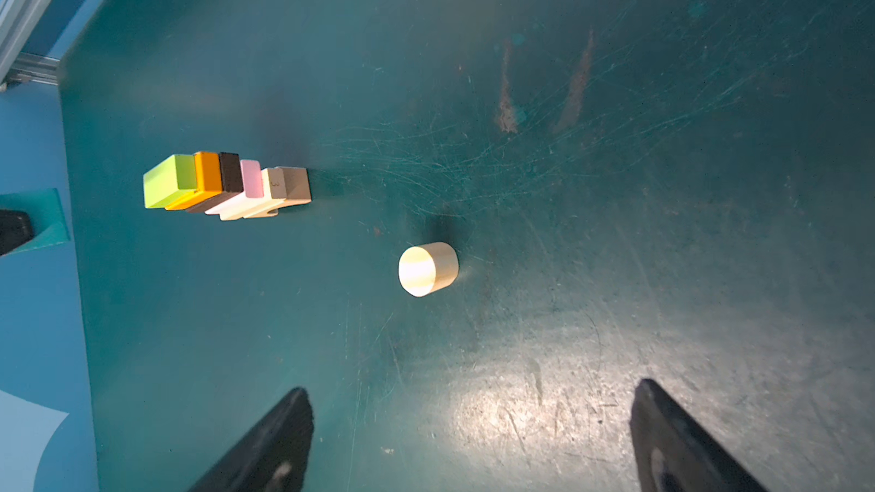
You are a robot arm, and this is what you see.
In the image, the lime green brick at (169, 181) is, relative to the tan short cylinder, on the left.
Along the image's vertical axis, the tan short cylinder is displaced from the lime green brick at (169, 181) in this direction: down.
